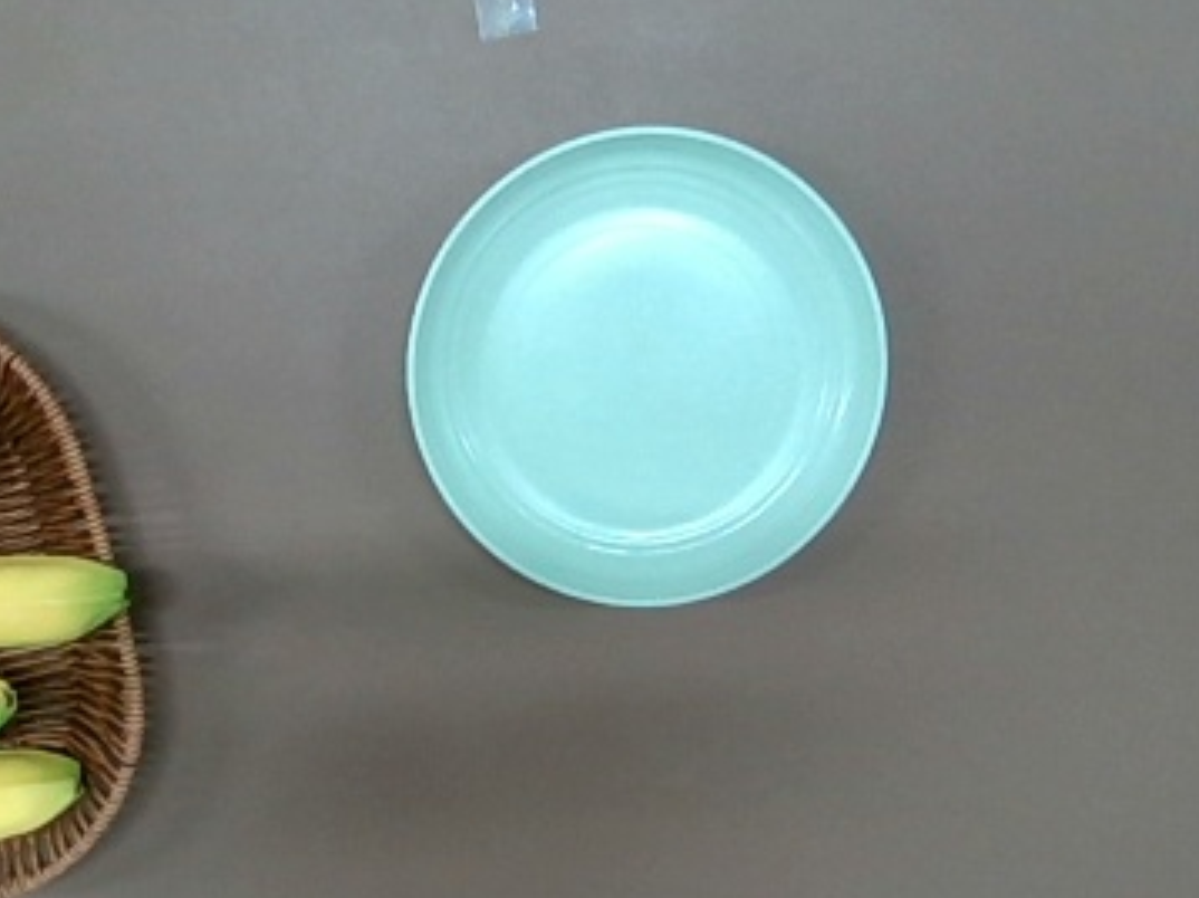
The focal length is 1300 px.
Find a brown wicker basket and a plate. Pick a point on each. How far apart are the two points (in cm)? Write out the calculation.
Brown wicker basket: pixel (25, 500), depth ≈ 56.7 cm
Plate: pixel (651, 323), depth ≈ 55.2 cm
Offset across the image ≈ 28.2 cm
Depth offset = 56.7 − 55.2 = 1.5 cm
Total distance = √(offset across the image² + depth offset²) = √(28.2² + 1.5²) = 28.2 cm
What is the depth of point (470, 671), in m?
0.58
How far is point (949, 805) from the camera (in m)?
0.59
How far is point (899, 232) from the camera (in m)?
0.55
